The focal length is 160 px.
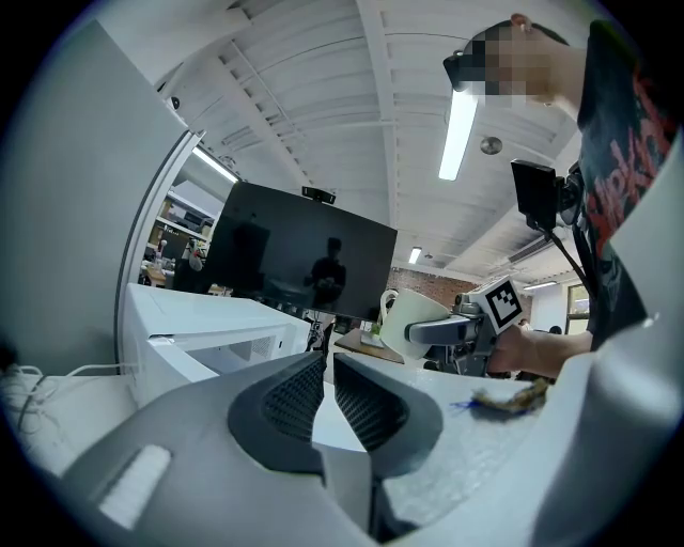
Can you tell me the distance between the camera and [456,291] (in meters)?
4.286

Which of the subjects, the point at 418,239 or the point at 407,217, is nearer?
the point at 407,217

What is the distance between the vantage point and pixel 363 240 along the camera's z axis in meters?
1.105

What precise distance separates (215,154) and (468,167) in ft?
13.067

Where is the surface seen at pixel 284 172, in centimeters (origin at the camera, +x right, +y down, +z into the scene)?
(-103.9, -172.1, 246.2)

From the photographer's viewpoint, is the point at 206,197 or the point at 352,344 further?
the point at 206,197

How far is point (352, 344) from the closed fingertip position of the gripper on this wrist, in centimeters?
140.3

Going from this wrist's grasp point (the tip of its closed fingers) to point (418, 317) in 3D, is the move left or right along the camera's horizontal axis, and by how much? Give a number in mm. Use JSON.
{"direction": "right", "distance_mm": 92}

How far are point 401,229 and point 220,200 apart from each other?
425.8cm

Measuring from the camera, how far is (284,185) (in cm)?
282.6

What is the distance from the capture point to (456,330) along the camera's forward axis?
0.174 meters

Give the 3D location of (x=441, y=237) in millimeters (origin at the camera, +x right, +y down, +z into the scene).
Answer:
(2167, -745, 3241)

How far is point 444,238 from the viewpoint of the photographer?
128.51 inches

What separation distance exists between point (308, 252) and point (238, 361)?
72.3 centimetres

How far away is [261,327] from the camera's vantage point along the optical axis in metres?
0.343

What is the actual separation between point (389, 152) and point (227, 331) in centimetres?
199.9

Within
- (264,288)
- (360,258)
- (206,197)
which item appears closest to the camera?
(264,288)

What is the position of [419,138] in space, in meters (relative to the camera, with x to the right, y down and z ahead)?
(0.811, -1.442, 1.361)

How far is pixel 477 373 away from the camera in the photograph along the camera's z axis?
6.99 inches

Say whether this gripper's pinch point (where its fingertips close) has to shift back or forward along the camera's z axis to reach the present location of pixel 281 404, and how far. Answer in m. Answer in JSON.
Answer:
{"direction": "back", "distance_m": 0.050}

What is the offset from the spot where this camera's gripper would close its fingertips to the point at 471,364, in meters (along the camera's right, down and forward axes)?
(0.182, 0.087, 0.074)

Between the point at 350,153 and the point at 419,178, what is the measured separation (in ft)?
3.326

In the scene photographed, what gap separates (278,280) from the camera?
955 mm

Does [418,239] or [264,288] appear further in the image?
[418,239]

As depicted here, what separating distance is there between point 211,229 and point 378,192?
3.069 meters

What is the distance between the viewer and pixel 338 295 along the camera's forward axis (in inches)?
41.19

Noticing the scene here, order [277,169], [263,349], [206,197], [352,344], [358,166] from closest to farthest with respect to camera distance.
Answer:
[263,349] → [352,344] → [358,166] → [277,169] → [206,197]
